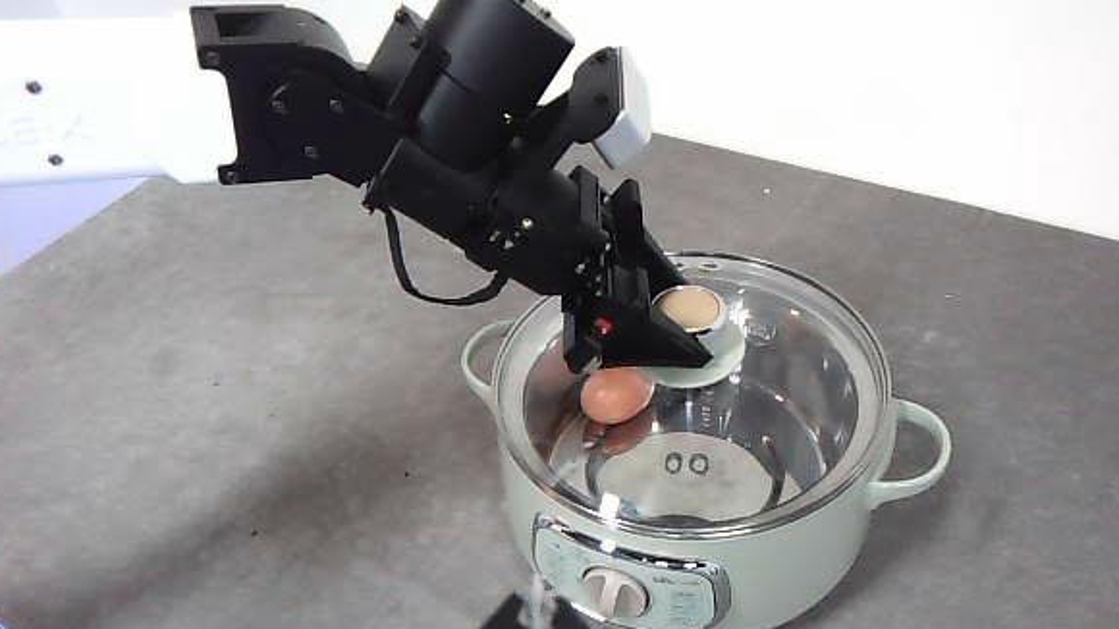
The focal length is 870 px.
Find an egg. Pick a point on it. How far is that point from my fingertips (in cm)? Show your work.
Where the fingertips would meet: pixel (543, 613), depth ≈ 13.4 cm
Egg: pixel (616, 394), depth ≈ 60.3 cm
Ahead = object depth - fingertip depth = 60.3 - 13.4 = 46.9 cm
Right of the fingertips ≈ 5.0 cm
Down from the fingertips ≈ -6.1 cm
Distance = √(ahead² + right² + down²) = √(46.9² + 5.0² + (-6.1)²) = 47.6 cm
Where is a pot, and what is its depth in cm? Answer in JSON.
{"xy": [714, 467], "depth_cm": 61.9}
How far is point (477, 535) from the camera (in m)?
0.635
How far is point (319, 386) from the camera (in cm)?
75.1
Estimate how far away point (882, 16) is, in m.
0.749
